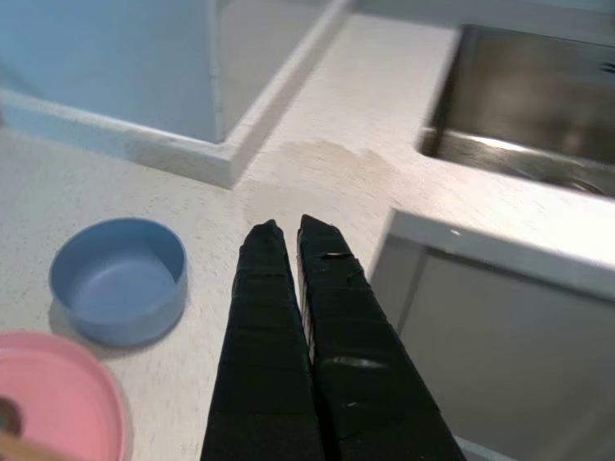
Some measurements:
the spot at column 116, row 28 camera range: 0.48 metres.
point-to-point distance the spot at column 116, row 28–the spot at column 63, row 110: 0.15 metres.
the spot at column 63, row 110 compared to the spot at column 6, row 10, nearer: The spot at column 6, row 10.
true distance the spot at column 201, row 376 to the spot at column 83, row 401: 0.09 metres.
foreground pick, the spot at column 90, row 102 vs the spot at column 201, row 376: The spot at column 201, row 376.
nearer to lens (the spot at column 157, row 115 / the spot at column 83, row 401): The spot at column 83, row 401.
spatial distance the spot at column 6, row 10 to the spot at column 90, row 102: 0.11 metres.
